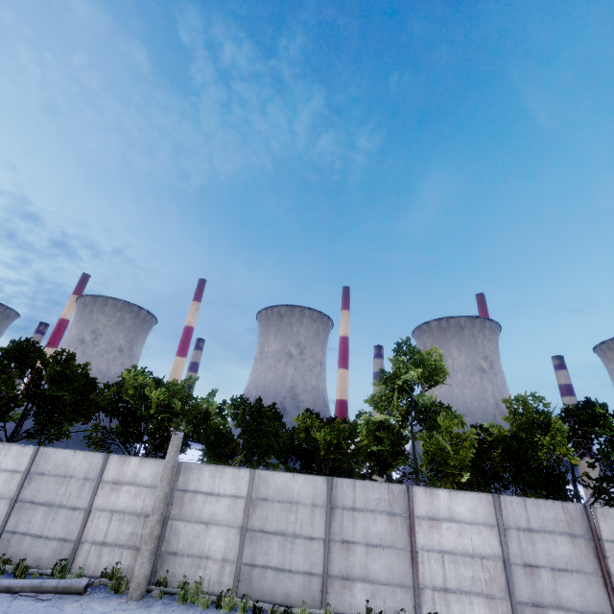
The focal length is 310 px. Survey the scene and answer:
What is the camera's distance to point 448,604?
31.3 feet

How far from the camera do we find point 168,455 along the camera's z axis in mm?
10969

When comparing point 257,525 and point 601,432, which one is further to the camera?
point 601,432

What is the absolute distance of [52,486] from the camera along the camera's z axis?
11.8m

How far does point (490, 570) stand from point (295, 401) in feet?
225

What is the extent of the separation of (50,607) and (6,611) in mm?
954

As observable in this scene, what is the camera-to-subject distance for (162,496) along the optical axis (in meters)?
10.4

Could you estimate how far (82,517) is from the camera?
11234 mm

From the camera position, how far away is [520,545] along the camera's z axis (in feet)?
33.0

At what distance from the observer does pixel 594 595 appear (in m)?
9.42

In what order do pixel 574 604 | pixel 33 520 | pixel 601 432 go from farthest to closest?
pixel 601 432
pixel 33 520
pixel 574 604

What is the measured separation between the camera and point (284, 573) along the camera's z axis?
10.1m

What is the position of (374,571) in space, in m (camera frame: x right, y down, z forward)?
(2.22, 8.66, 10.05)

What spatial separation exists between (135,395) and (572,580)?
20.4 meters

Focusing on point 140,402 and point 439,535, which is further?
point 140,402

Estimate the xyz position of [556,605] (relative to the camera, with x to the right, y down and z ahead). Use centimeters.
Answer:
(763, 912, 937)

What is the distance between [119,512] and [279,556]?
6070 mm

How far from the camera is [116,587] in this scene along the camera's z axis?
31.2 ft

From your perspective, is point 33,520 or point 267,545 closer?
point 267,545

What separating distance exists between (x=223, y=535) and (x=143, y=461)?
4148mm

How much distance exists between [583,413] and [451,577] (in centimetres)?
1251

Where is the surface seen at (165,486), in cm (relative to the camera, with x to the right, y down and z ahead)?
(-485, 617, 1053)

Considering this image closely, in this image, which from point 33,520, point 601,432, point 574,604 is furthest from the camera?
point 601,432
